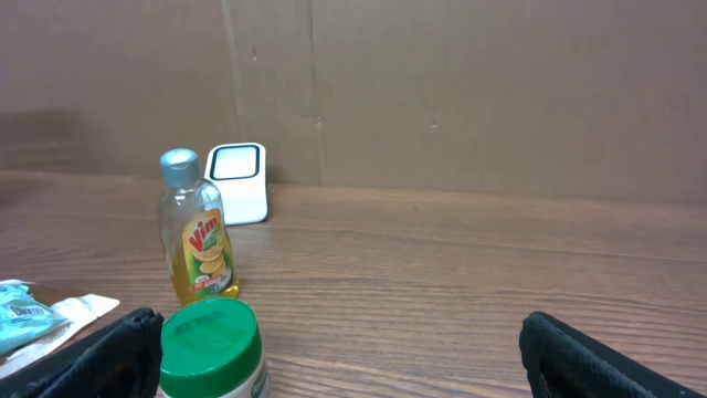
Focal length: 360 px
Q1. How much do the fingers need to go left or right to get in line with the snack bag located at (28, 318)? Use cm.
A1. left by 28.7 centimeters

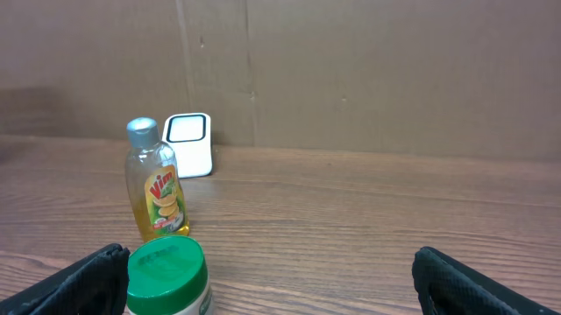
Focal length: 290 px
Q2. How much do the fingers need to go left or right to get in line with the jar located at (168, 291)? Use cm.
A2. left by 8.1 centimeters

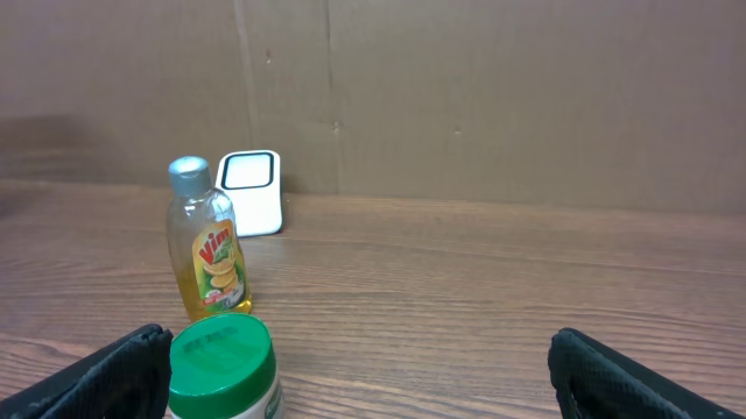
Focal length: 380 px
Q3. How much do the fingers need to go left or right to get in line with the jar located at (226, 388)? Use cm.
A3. left by 7.9 centimeters

